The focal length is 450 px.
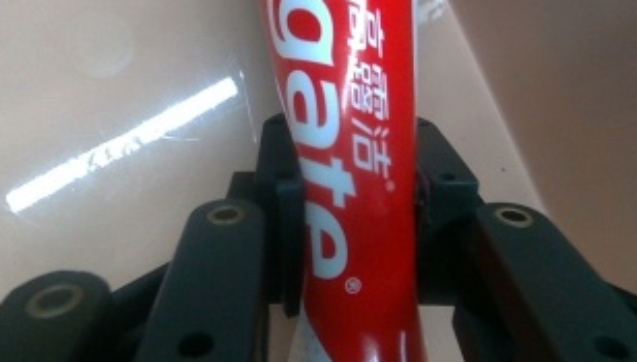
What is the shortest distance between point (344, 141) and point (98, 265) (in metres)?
0.090

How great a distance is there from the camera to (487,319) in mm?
78

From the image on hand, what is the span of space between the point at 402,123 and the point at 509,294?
3.6 centimetres

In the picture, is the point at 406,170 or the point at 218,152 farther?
the point at 218,152

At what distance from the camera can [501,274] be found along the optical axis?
67 mm

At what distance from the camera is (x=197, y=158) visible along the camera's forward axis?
0.136m

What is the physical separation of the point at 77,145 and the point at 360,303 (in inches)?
3.77

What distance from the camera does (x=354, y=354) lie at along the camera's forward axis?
0.083 meters

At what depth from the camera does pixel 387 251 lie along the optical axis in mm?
83

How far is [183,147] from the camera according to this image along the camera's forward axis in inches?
5.33

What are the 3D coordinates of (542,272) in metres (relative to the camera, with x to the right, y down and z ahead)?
(0.033, 0.013, 0.065)

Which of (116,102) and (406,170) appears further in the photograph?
(116,102)

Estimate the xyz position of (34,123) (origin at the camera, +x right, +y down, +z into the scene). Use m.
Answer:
(-0.081, -0.016, 0.126)

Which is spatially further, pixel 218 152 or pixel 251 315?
pixel 218 152

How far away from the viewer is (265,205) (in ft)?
0.279

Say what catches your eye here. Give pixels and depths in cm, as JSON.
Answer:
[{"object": "toothpaste tube", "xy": [352, 152], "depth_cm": 8.1}]

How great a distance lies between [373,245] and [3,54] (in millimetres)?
117

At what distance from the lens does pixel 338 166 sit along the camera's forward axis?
8.2 cm
